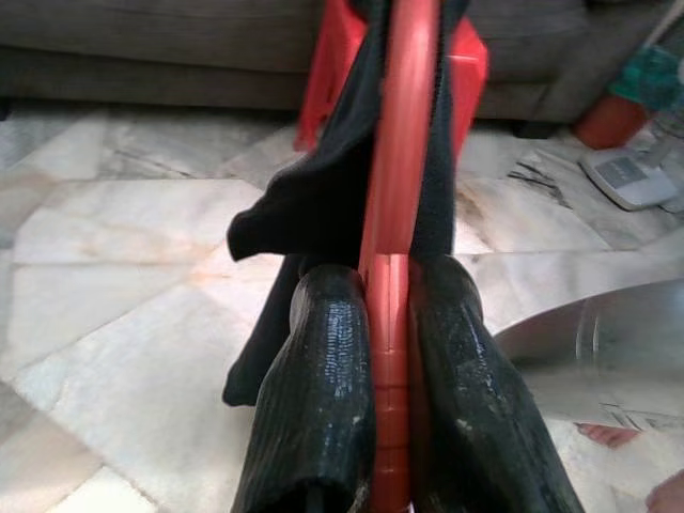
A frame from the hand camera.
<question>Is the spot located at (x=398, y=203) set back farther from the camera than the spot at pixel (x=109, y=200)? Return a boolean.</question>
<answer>False</answer>
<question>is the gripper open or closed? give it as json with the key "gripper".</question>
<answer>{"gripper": "closed"}</answer>
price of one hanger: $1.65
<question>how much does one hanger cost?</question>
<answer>one hanger costs $1.65.</answer>
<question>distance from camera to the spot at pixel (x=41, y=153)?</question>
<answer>99.4 centimeters</answer>
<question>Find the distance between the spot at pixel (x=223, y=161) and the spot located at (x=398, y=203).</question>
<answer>106.2 centimeters</answer>
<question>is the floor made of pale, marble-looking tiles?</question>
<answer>yes, the floor has pale, marble-looking tiles.</answer>
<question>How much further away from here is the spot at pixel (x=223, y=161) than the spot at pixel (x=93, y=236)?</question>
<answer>17.6 centimeters</answer>
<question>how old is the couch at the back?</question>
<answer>i can't tell how old the couch is from a photo.</answer>
